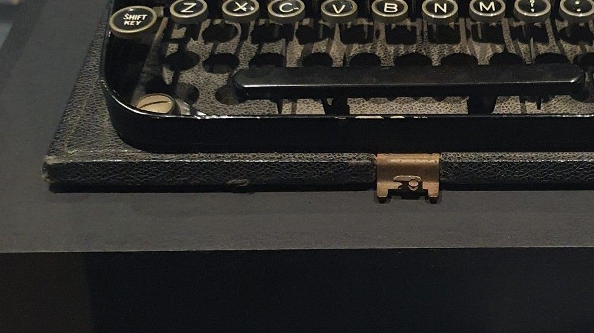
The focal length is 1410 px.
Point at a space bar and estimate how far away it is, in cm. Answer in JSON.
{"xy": [409, 80], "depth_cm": 53.1}
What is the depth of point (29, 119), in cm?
58.3
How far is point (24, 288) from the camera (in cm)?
52.8
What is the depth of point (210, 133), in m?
0.533
